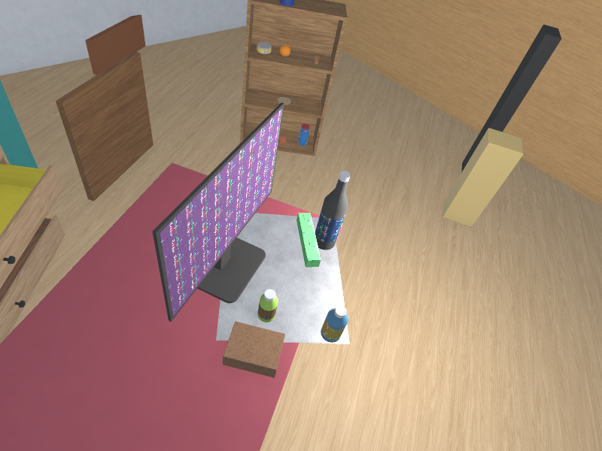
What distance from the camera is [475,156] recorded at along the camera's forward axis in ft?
7.51

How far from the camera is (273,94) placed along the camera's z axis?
2616 millimetres

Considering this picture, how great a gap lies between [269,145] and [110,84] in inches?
52.18

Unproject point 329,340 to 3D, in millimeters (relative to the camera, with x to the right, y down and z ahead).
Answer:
(80, 316, 1095)

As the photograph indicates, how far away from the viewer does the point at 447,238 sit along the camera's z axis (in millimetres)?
2432

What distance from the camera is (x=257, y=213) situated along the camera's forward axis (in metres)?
1.38

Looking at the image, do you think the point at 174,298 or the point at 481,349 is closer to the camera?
the point at 174,298

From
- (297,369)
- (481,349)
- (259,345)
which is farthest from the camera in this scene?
(481,349)

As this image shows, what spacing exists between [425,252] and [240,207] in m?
1.54

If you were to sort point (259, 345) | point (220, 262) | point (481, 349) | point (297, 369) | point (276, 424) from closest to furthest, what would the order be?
point (259, 345) → point (220, 262) → point (276, 424) → point (297, 369) → point (481, 349)

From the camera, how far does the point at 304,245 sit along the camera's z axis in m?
1.27

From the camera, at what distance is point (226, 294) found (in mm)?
1142

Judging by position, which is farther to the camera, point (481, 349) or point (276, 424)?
point (481, 349)

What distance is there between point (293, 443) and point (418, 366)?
26.52 inches

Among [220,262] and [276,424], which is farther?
[276,424]

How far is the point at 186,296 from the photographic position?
3.238 feet

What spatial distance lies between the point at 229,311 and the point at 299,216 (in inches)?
16.27

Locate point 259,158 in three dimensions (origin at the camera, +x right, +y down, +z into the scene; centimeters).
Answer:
(-11.3, -17.9, 107.1)

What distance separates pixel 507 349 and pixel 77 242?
7.269ft

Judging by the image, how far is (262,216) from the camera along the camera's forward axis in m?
1.38

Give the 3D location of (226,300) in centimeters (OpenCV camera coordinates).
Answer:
(-21.1, 21.3, 113.0)

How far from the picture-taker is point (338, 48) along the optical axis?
2211 millimetres

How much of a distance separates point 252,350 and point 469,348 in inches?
53.91
